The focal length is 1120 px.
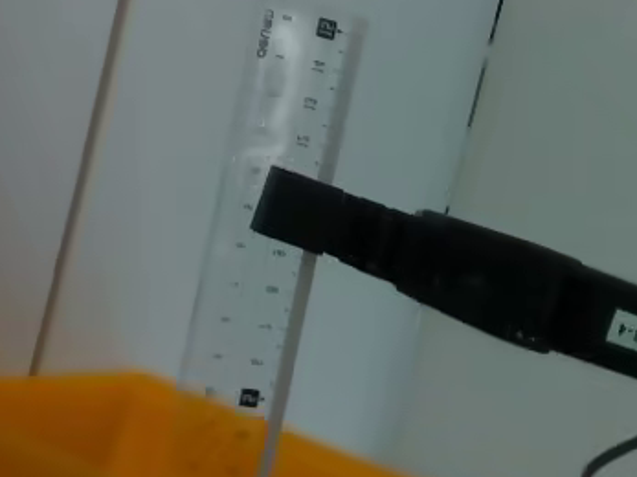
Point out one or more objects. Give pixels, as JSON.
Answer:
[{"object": "ruler", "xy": [281, 354]}]

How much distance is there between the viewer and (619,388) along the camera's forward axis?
0.773 meters

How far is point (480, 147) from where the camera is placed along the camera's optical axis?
0.826 metres

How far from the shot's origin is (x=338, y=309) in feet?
2.420

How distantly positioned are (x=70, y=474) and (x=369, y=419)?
1.447 ft

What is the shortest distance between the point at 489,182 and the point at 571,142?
68 millimetres

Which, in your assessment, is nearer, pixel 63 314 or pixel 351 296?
pixel 63 314

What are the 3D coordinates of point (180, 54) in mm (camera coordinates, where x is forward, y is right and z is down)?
(544, -66, -89)

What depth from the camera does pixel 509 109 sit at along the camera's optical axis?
817mm

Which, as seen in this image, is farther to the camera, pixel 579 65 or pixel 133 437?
pixel 579 65

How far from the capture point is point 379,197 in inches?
29.22

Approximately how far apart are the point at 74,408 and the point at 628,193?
1.401 ft

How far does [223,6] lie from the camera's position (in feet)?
1.842

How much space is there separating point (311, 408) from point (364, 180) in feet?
0.511

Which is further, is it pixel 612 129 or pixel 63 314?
pixel 612 129

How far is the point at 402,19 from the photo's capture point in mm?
710

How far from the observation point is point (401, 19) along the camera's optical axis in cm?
70.8

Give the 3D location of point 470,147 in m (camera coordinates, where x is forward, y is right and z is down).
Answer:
(0.828, 0.114, -0.068)
